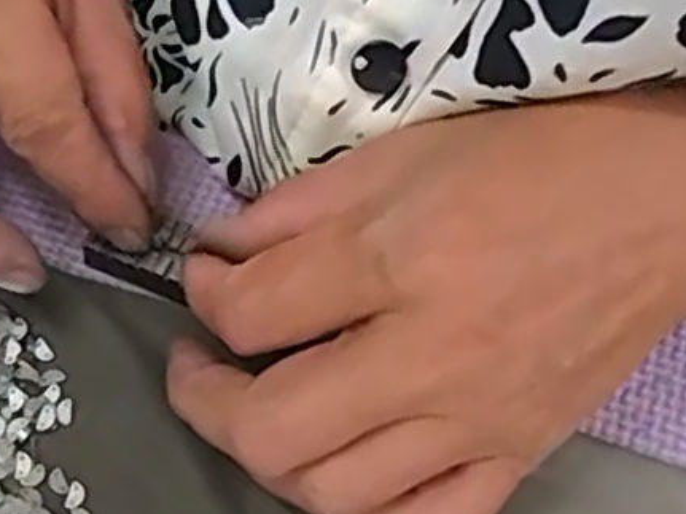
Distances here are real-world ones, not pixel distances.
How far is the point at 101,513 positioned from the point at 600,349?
0.375 ft

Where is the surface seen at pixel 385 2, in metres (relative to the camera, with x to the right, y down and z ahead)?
(0.008, -0.056, 0.223)

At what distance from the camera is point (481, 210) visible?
0.19 metres

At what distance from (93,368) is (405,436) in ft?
0.27

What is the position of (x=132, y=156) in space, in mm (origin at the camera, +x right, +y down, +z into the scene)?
(-53, -25, 237)

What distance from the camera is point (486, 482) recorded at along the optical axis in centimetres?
21.0

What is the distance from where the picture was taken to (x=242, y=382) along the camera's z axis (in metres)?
0.20

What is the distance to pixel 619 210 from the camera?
212 mm

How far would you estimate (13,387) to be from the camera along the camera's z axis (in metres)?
0.23

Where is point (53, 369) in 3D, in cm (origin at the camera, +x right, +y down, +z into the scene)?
(-7.2, 2.8, 23.2)

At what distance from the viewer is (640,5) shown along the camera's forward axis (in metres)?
0.20

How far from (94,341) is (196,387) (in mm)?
45

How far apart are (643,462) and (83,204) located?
151 mm

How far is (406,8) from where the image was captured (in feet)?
0.73

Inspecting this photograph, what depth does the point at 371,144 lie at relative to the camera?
232 millimetres

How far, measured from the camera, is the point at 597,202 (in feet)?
0.69
